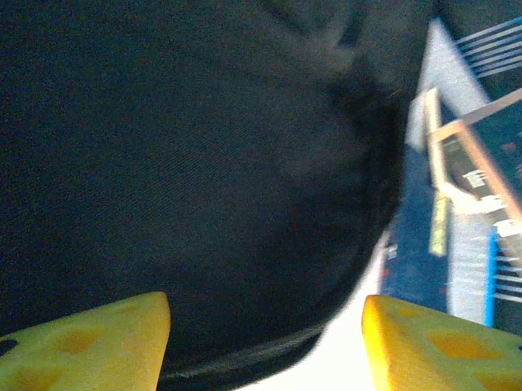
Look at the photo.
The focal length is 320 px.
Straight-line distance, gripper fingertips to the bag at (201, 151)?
~4.4 in

